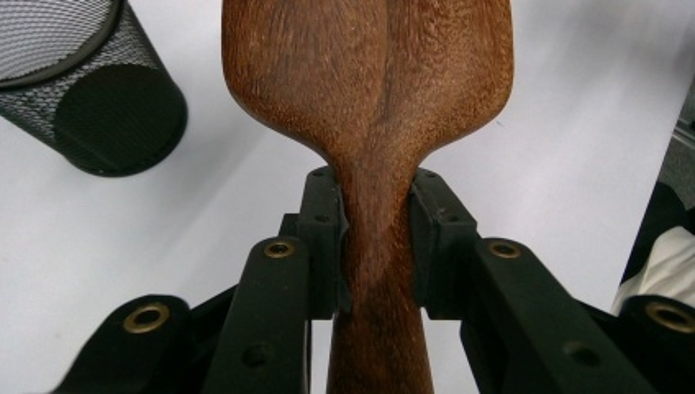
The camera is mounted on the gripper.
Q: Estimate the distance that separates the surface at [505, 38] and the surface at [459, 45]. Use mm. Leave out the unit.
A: 14
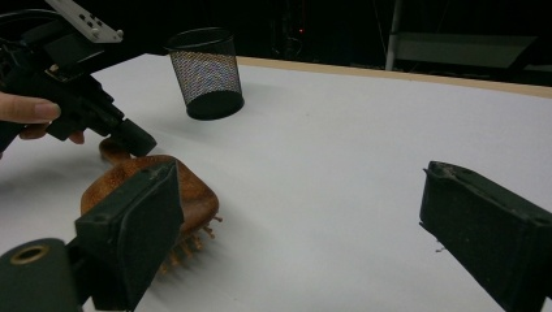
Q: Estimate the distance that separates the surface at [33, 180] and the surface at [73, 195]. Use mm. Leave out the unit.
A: 70
